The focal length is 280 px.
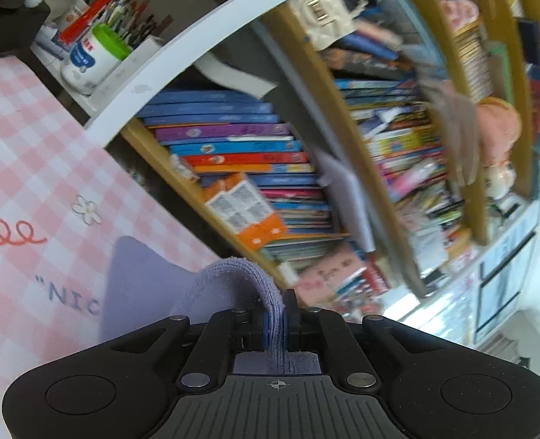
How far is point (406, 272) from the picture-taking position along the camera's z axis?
0.795 metres

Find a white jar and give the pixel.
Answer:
(93, 50)

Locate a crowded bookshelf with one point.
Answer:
(240,145)

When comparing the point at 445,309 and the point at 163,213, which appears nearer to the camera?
the point at 163,213

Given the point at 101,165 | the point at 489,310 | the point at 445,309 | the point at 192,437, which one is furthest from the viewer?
the point at 489,310

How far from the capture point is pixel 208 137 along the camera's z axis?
464mm

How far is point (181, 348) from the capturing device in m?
0.077

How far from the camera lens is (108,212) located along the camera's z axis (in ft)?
0.919

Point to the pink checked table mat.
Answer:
(33, 164)

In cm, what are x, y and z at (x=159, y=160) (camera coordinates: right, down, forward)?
(-16.9, -9.1, 40.2)

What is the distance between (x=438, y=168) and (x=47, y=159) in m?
0.774

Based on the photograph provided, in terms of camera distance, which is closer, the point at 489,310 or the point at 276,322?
the point at 276,322

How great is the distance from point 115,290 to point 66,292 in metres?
0.052

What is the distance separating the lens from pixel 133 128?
37.9 centimetres

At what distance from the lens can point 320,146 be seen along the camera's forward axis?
58.7cm

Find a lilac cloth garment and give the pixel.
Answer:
[237, 281]

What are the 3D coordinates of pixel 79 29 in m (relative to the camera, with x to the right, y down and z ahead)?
(-0.275, -0.274, 0.265)

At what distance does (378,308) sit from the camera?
825 millimetres

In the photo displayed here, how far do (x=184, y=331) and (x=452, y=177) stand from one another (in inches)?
29.93

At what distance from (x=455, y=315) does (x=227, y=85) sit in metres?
2.188

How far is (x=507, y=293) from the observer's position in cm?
181.7
